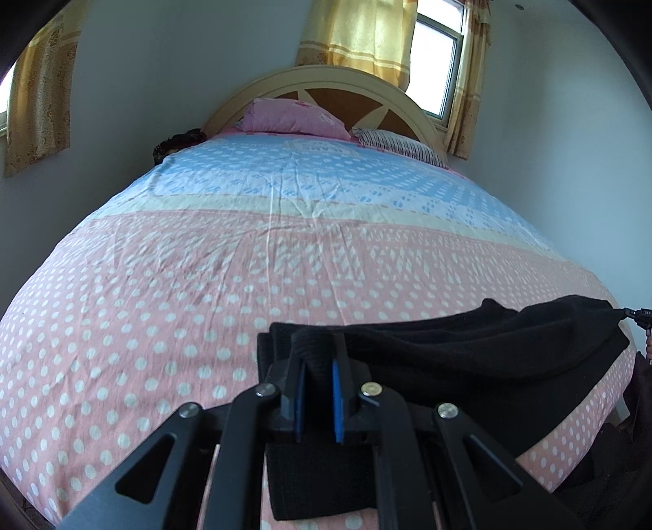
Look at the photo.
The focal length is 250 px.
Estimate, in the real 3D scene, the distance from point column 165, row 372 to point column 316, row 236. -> Approximately 242 mm
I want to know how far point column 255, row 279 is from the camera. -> Approximately 234 mm
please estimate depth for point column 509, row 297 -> Approximately 294 mm
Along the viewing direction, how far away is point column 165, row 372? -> Approximately 138 mm
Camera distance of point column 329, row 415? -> Approximately 97 mm
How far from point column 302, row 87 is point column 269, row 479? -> Approximately 1887 mm
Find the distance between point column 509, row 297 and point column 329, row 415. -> Approximately 345 mm
